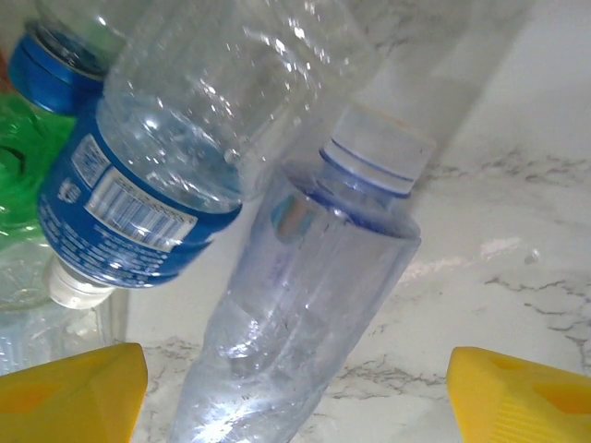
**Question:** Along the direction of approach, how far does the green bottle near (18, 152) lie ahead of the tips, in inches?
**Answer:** That'd be 2.8 inches.

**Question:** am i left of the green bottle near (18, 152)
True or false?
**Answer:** False

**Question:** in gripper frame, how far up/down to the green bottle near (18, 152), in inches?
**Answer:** You'd move 1.5 inches up.

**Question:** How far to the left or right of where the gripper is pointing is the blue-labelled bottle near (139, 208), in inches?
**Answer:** Should be 1.9 inches to the left.

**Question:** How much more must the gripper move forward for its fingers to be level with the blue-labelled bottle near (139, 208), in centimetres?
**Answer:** About 3.3 centimetres, forward only.

